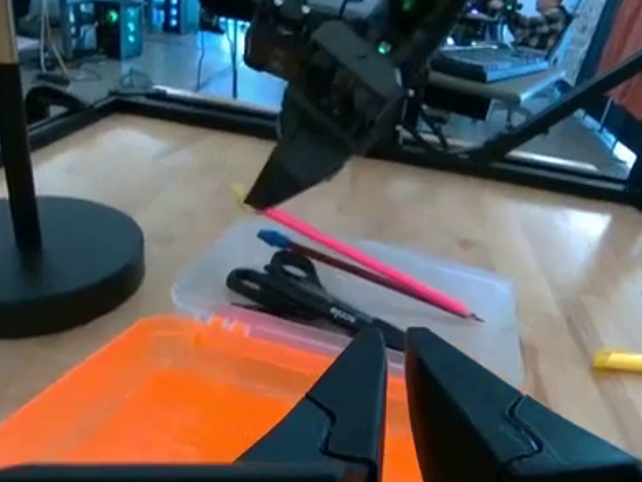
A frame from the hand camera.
Q1. Would moving the gripper 10 centimeters in its pointing direction leave it still before the pink-red pencil near 370,266? Yes or no?
A1. Yes

